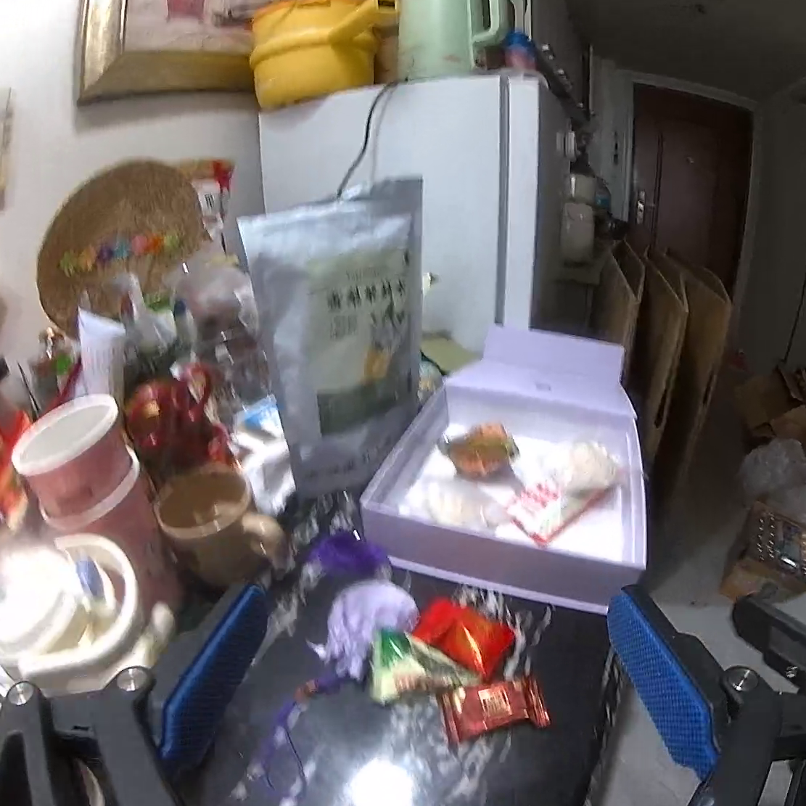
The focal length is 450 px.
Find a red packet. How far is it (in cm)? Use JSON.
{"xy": [464, 632], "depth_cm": 28.2}
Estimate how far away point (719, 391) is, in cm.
225.2
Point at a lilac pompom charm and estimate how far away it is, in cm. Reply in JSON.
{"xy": [363, 614], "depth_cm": 29.0}
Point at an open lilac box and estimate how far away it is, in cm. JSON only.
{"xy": [492, 556], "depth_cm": 32.3}
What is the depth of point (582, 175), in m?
1.099
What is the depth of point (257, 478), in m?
0.377
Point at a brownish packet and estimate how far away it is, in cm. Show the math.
Location: (483, 448)
Opposite edges: (453, 466), (514, 442)
Span in pixels = sqrt((514 - 453)^2 + (466 - 442)^2) = 66 px
True span: about 6.3 cm
Distance = focal length * true span / span in pixels = 450 * 6.3 / 66 = 43.0 cm
